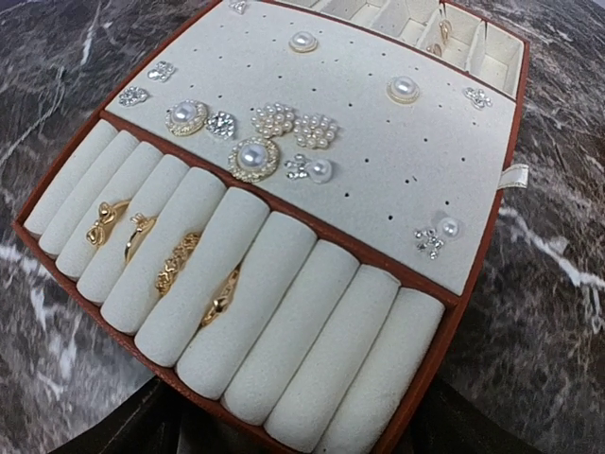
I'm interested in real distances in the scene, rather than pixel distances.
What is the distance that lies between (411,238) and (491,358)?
0.061m

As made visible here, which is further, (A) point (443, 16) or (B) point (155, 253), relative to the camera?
(A) point (443, 16)

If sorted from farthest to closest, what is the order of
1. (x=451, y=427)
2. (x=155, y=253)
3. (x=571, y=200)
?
(x=571, y=200), (x=155, y=253), (x=451, y=427)

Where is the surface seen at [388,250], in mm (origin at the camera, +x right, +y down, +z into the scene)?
(26, 6, 85)

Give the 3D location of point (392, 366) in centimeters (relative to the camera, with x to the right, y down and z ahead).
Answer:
(2.6, 3.6, 7.6)

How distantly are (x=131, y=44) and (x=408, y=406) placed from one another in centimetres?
22.3

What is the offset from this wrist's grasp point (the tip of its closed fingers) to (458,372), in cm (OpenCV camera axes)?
(5.8, -0.1, 0.3)

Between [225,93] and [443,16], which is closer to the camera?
[225,93]

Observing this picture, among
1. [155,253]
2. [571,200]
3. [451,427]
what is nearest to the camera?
[451,427]

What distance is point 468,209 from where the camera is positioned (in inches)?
3.49

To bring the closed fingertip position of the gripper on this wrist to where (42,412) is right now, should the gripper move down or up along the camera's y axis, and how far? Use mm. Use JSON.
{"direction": "down", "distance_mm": 27}

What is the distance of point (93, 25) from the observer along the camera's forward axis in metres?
0.175

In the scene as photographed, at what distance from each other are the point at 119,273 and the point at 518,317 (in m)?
0.140

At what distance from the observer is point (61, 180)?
9.6cm

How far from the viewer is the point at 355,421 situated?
7.2cm

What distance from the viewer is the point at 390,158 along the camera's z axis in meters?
0.095

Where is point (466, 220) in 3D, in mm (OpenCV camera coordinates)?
(52, -2, 88)

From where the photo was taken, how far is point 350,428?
0.234 ft

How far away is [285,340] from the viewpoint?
0.258 ft

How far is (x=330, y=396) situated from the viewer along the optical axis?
0.242 ft

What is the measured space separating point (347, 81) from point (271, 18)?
0.165ft

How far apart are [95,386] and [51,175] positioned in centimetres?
8.1

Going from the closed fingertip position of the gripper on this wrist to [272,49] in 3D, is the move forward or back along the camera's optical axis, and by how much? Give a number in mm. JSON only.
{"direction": "forward", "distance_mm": 19}

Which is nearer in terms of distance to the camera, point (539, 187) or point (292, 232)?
point (292, 232)

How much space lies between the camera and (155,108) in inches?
4.07

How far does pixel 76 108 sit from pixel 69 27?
0.364ft

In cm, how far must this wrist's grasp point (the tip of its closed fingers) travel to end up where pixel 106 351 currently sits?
7.2
